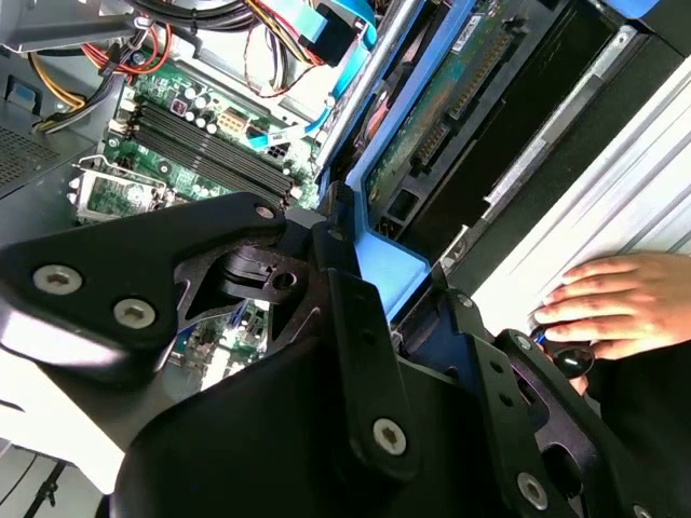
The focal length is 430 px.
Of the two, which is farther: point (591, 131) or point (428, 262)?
point (591, 131)

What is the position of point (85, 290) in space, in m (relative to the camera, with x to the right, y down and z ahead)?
(-0.040, 0.005, 0.065)

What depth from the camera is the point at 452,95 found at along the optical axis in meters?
0.127

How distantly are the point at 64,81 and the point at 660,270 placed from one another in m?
0.536

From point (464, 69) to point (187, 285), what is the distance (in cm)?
9.7

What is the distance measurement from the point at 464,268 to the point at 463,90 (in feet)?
0.364

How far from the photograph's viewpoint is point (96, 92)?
317mm

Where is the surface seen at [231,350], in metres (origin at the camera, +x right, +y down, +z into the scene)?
(-0.122, 0.101, 0.463)

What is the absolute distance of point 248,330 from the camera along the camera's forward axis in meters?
0.444

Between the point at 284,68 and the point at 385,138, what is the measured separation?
0.183 meters

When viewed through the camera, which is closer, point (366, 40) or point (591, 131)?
point (591, 131)

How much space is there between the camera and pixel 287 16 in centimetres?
13.4

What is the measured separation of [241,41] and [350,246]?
10.47 inches

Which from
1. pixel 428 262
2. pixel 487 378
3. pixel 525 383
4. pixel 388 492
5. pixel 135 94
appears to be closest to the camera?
pixel 388 492

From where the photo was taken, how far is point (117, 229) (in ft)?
0.264

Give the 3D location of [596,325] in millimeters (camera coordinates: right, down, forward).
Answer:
(235, 64, 395)

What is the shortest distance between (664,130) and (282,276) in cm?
38.7

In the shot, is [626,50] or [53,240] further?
[626,50]

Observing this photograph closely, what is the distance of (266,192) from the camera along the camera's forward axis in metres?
0.359

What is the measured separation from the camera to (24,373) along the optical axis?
0.206 feet

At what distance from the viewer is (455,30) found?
0.446 ft

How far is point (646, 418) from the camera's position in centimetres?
61.5

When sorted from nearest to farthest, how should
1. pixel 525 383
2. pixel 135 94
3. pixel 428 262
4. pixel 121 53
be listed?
pixel 525 383, pixel 428 262, pixel 121 53, pixel 135 94
